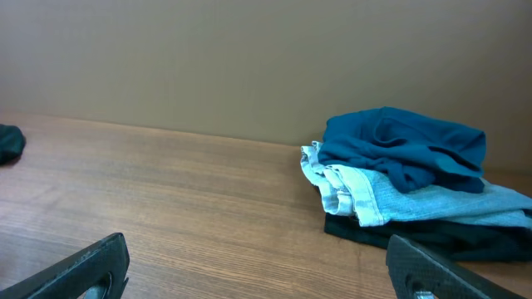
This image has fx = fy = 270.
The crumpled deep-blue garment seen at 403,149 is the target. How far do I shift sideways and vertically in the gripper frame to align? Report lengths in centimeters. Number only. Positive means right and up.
[+19.4, -8.6]

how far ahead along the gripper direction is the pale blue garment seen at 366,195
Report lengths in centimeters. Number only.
23.0

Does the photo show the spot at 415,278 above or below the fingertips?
below

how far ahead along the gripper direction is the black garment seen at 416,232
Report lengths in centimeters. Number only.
20.0

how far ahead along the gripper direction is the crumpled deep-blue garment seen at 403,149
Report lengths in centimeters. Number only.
27.0

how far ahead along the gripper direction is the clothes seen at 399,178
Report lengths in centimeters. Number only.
24.0

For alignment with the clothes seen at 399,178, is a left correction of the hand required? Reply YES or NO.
NO

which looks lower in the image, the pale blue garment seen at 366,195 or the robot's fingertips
the robot's fingertips

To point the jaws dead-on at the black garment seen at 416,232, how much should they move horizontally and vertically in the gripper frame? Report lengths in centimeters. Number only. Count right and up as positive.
[+19.6, -17.2]

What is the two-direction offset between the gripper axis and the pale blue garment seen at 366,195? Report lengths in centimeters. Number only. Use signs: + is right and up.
[+13.5, -13.5]

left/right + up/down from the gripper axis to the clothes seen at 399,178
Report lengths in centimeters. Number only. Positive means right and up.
[+18.0, -11.4]

